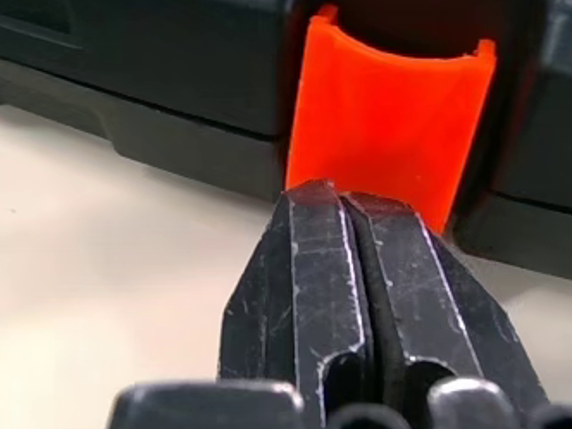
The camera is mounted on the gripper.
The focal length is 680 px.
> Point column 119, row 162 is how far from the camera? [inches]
5.8 in.
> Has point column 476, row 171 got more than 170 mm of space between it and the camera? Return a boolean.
False
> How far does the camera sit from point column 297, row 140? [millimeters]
106 mm.
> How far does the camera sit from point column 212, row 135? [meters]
0.119 m.
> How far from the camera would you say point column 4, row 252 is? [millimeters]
138 mm.
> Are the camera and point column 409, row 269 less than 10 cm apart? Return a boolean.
True
